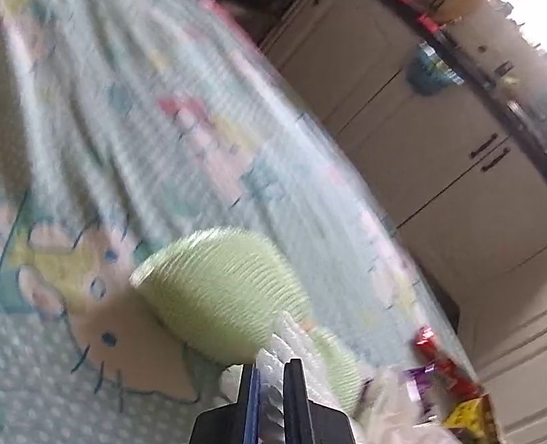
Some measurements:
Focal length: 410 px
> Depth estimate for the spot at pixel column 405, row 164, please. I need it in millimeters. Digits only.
1440
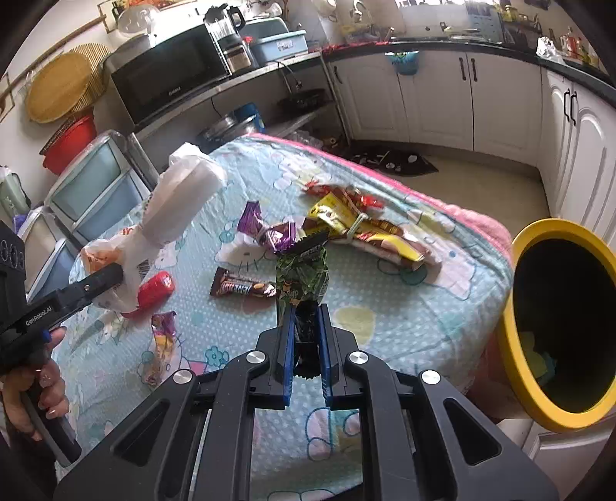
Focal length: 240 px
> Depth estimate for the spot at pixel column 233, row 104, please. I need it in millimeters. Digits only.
1179
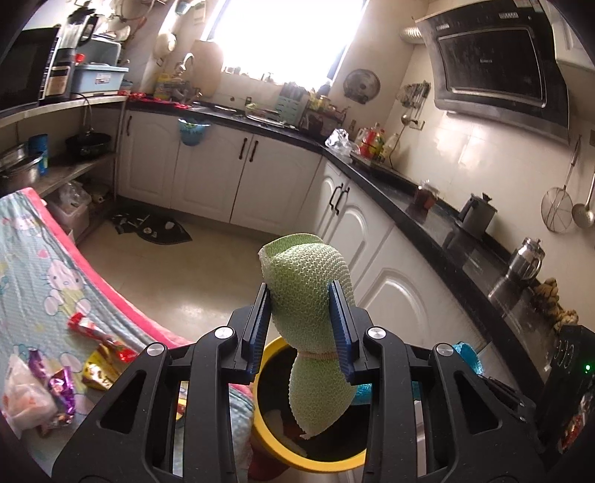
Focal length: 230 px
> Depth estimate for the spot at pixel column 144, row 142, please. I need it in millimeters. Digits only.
1061
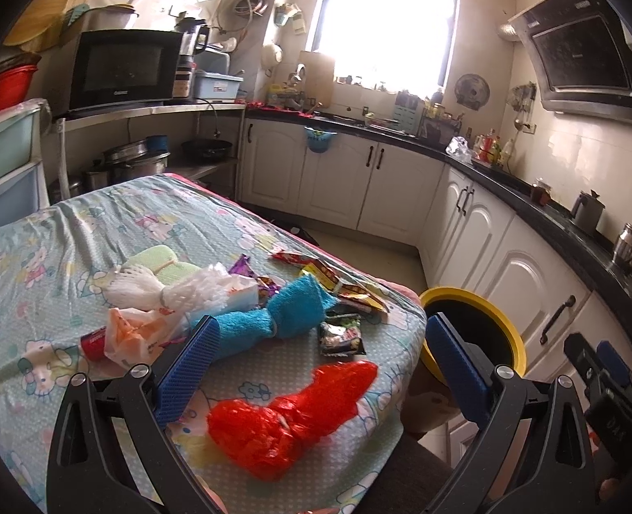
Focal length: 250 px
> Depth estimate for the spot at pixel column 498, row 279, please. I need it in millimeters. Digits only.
611
